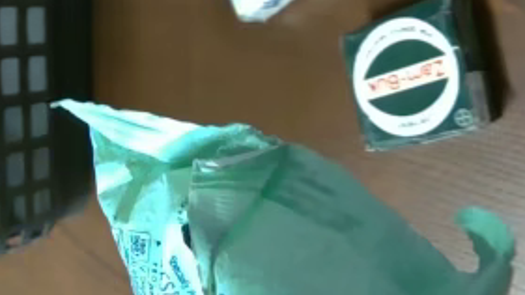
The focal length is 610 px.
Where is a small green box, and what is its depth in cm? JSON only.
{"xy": [415, 68], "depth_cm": 28.5}
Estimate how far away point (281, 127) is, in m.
0.381
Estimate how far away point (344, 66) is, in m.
0.341
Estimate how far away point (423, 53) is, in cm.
28.1
